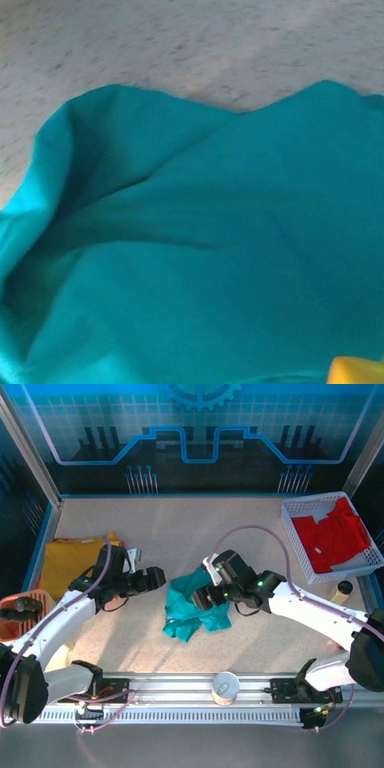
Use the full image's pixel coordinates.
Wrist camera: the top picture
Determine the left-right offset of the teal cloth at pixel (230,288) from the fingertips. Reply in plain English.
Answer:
Relative to the jaws, the side-to-side position of the teal cloth at pixel (230,288) is 0.032 meters to the right.
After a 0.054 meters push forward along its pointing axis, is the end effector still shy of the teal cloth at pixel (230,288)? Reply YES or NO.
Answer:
YES
